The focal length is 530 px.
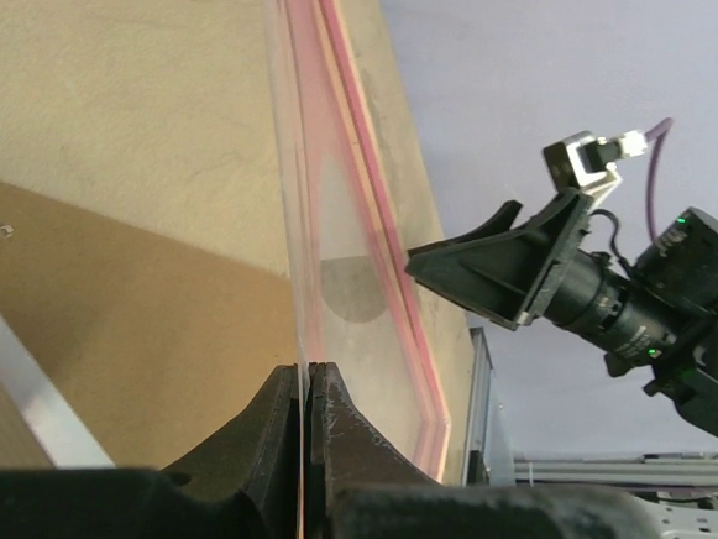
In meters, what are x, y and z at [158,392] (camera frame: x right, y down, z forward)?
(-0.070, 0.043, 0.180)

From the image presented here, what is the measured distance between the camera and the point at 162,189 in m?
0.200

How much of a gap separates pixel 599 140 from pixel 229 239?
0.930 ft

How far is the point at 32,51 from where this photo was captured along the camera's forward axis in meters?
0.155

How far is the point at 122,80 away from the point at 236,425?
0.147 m

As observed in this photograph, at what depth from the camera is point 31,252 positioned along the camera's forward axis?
143 mm

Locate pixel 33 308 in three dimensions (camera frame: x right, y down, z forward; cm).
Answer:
(-9.0, 1.1, 14.1)

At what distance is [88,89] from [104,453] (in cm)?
11.7

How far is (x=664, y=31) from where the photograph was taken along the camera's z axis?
0.517 metres

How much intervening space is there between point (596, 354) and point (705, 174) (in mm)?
284

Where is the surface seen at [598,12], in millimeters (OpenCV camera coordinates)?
(228, -245, 520)

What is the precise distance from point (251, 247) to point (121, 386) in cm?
10.3

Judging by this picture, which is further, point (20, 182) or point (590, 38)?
point (590, 38)

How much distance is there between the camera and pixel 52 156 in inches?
6.18

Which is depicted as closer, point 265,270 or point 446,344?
point 265,270

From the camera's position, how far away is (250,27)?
0.917 ft

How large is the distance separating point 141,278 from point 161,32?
10.4cm

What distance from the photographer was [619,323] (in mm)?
374

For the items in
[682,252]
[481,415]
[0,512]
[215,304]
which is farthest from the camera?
[481,415]

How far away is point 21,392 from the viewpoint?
5.27 inches

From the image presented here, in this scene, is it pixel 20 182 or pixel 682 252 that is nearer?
pixel 20 182

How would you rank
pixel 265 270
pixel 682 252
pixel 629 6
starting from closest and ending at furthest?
pixel 265 270 → pixel 682 252 → pixel 629 6

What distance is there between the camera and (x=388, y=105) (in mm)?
505
